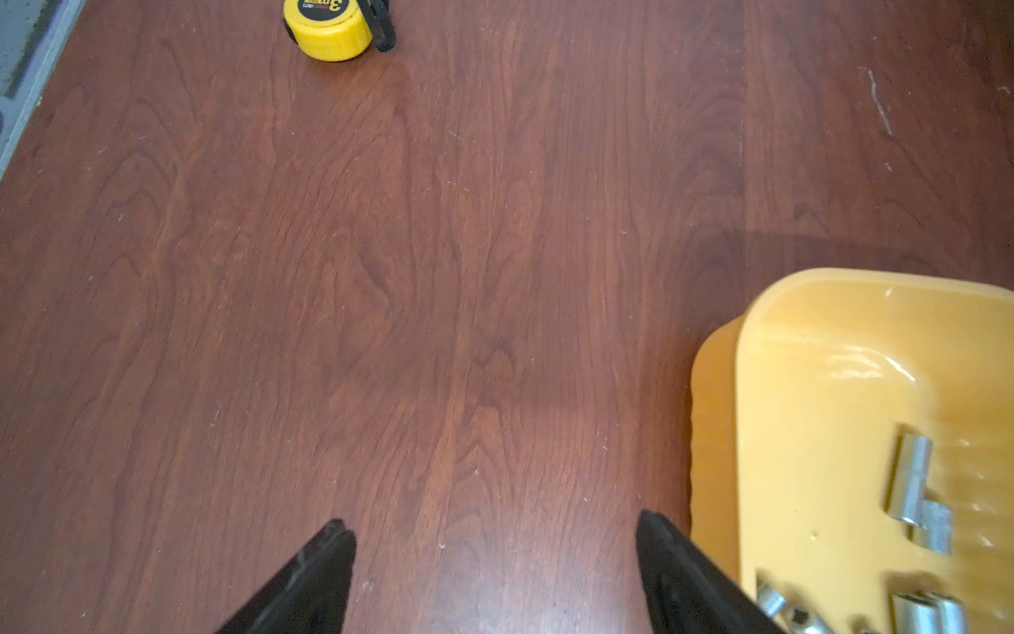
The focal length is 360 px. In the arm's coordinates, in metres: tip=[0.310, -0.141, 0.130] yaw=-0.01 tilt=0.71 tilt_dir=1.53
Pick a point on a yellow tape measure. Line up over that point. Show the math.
Yellow tape measure: pixel (328, 27)
Where the gripper would land: (498, 461)
Gap right in the picture ≈ -0.118 m
Gap up in the picture ≈ 0.270 m
Picture right, in the arm's axes = (cos(yaw), sin(yaw)) = (cos(-0.01), sin(-0.01)) = (1.000, -0.010)
Picture up, in the arm's axes = (-sin(yaw), cos(yaw)) = (0.010, 1.000)
Move = gap right × picture right + gap up × picture up = -0.118 × (1.000, -0.010) + 0.270 × (0.010, 1.000) = (-0.115, 0.271) m
New position = tip + move = (0.310, -0.141) + (-0.115, 0.271) = (0.195, 0.130) m
Length of the move = √((-0.115)² + 0.271²) = 0.294 m
Lined up to begin with (within 0.02 m)? 0.294 ≥ 0.02, so no
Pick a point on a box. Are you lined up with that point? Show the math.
Box: pixel (822, 384)
Where the gripper would land: (498, 461)
Gap right in the picture ≈ 0.201 m
Gap up in the picture ≈ 0.041 m
Picture right, in the arm's axes = (cos(yaw), sin(yaw)) = (cos(-0.01), sin(-0.01)) = (1.000, -0.010)
Picture up, in the arm's axes = (-sin(yaw), cos(yaw)) = (0.010, 1.000)
Move = gap right × picture right + gap up × picture up = 0.201 × (1.000, -0.010) + 0.041 × (0.010, 1.000) = (0.201, 0.039) m
New position = tip + move = (0.310, -0.141) + (0.201, 0.039) = (0.511, -0.102) m
Length of the move = √(0.201² + 0.039²) = 0.205 m
Lined up (within 0.02 m)? 0.205 ≥ 0.02, so no
